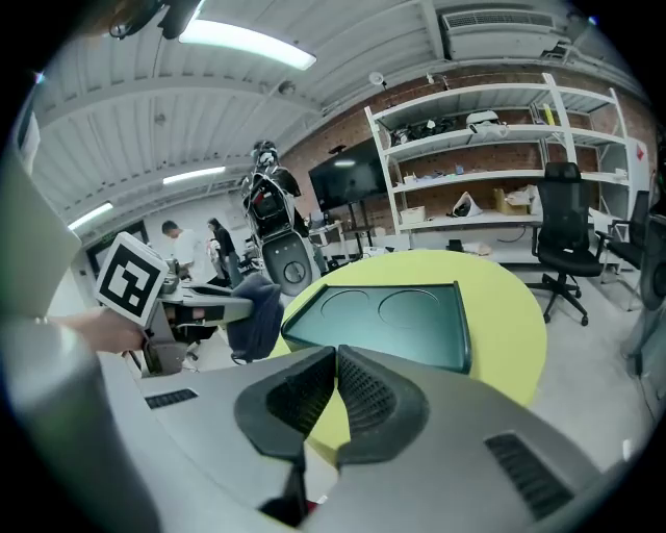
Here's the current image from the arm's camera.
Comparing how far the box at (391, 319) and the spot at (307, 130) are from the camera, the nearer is the box at (391, 319).
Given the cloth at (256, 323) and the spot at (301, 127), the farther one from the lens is the spot at (301, 127).
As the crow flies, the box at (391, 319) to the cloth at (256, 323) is 8 inches.
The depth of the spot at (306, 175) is 116 inches.
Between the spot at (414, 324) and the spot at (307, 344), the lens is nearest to the spot at (414, 324).
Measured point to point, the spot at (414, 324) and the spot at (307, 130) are 137 inches apart.
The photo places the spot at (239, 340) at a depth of 8 inches.
